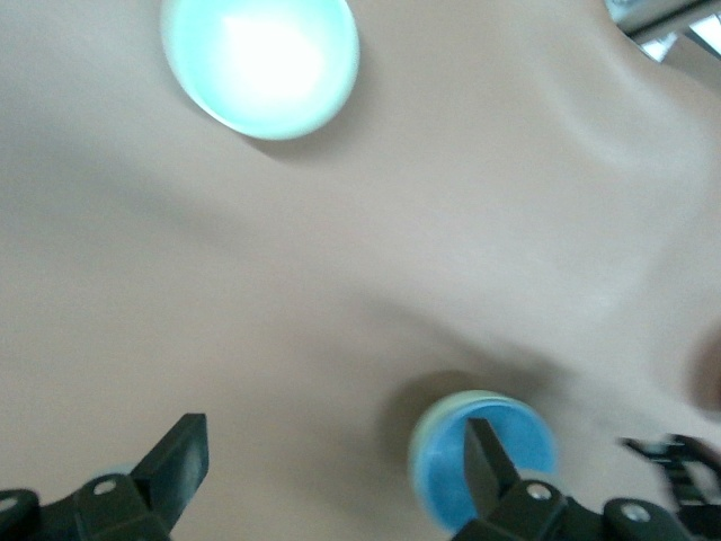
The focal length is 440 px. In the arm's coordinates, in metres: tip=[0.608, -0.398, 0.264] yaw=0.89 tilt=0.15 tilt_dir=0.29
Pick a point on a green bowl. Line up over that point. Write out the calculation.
Green bowl: pixel (445, 409)
Going straight down, the gripper lands at: (319, 295)
Offset right in the image ≈ 0.117 m
Offset up in the image ≈ -0.114 m
Image right, in the arm's axes = (cos(yaw), sin(yaw)) = (cos(0.89), sin(0.89)) = (0.629, 0.777)
Image up, in the arm's axes = (-sin(yaw), cos(yaw)) = (-0.777, 0.629)
Move = offset right × image right + offset up × image up = 0.117 × (0.629, 0.777) + (-0.114) × (-0.777, 0.629) = (0.162, 0.019) m
New position = tip + move = (0.608, -0.398) + (0.162, 0.019) = (0.770, -0.379) m
Distance to move = √(0.162² + 0.019²) = 0.163 m
Lined up to begin with (within 0.02 m)? 0.163 ≥ 0.02, so no
